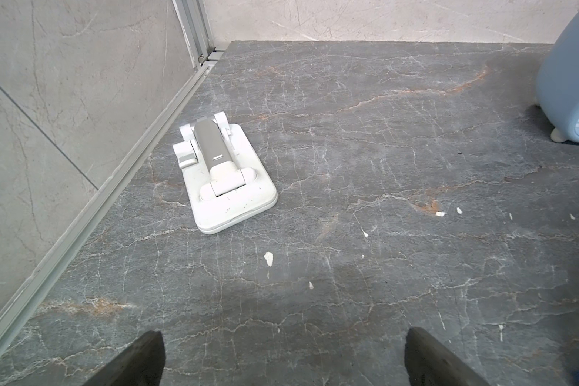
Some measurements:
end effector line-up move for the pale blue alarm clock (cm): right: 21.7, up: 8.8
axial distance tip to the pale blue alarm clock (cm): 14.5
